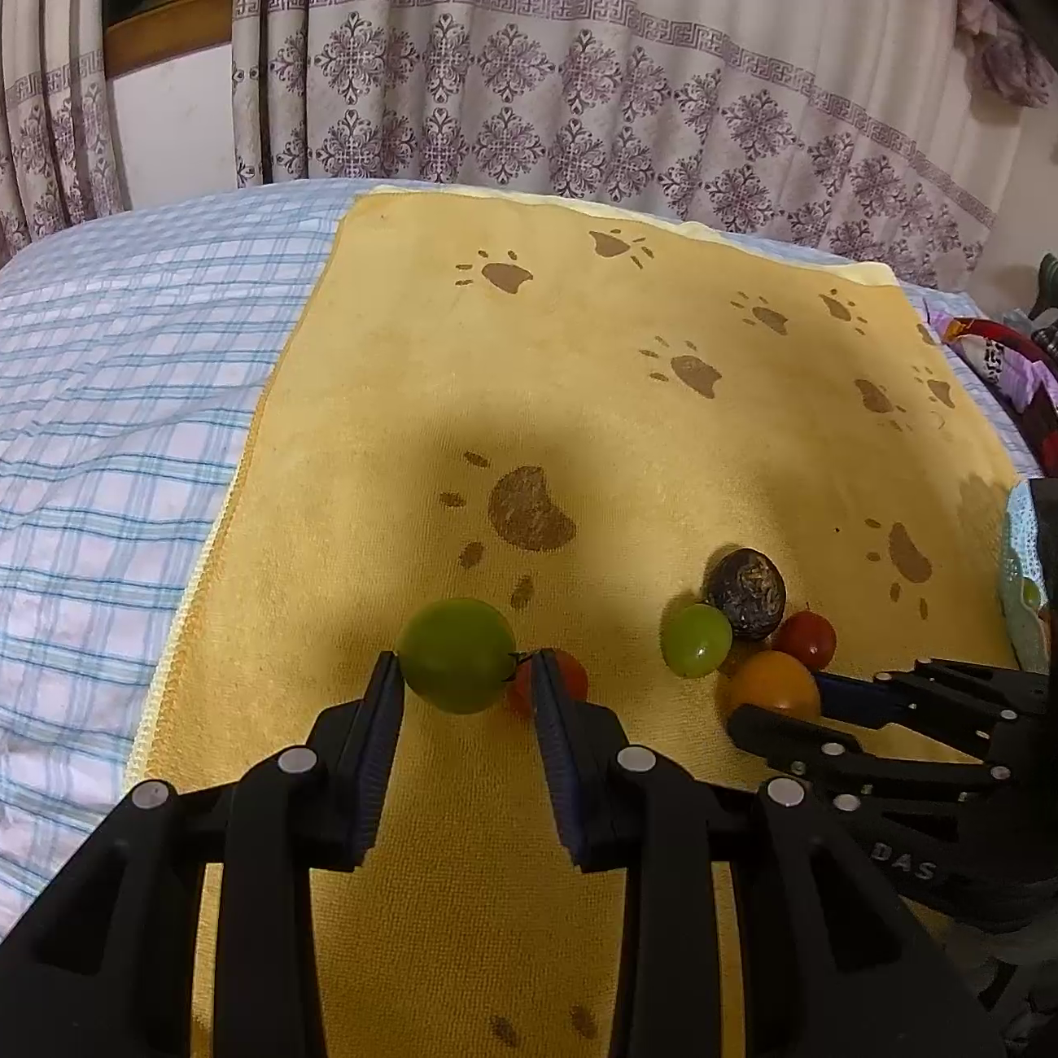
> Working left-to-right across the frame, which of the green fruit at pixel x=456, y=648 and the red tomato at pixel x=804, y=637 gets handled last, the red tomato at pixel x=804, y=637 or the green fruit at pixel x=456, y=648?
the red tomato
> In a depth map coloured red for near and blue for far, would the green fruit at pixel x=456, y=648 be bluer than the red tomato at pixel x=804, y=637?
no
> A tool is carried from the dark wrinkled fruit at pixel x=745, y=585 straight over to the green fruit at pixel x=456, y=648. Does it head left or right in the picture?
left
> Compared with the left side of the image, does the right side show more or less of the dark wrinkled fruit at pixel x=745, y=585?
more
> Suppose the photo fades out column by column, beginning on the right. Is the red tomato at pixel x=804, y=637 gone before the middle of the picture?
yes
